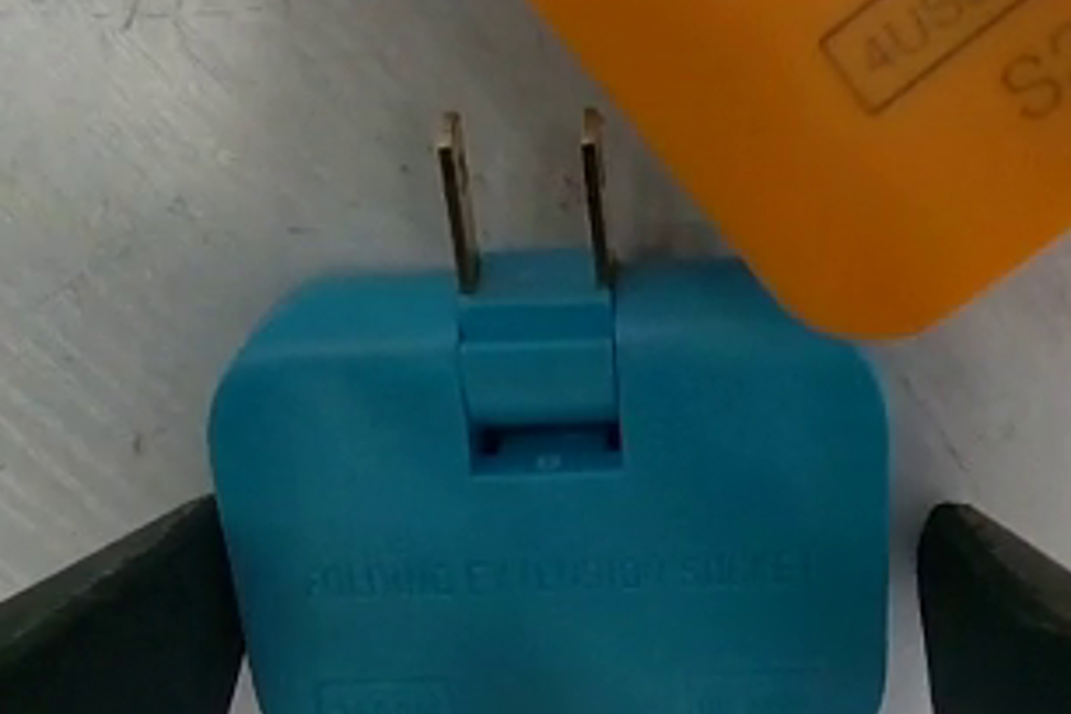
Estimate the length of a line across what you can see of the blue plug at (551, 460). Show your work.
Physical size ≈ 6.4 cm
Opposite edges: (211, 460), (887, 460)
Size in pixels = 887 - 211 = 676 px
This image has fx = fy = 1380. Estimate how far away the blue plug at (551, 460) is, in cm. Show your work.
Depth = focal length * physical size / size in pixels = 1380 * 6.4 / 676 = 13.1 cm
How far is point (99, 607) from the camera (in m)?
0.111
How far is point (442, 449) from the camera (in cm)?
12.9
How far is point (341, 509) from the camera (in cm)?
13.2
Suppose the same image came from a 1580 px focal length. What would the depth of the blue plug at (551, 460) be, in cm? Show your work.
Depth = focal length * physical size / size in pixels = 1580 * 6.4 / 676 = 15.0 cm
